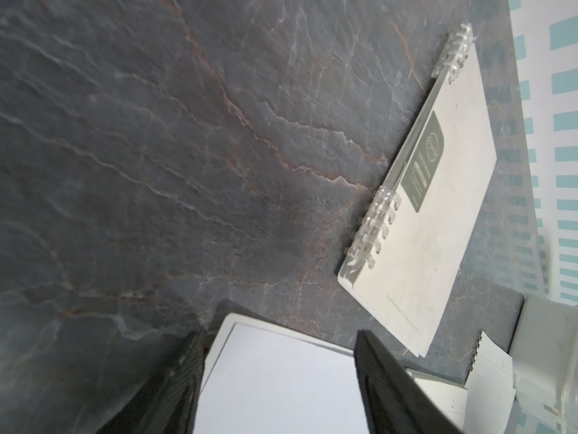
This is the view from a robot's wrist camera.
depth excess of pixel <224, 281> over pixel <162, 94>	1 inch.
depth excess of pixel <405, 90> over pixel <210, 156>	3 inches.
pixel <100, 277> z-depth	3 inches.
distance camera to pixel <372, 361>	3 inches.
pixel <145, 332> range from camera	3 inches.
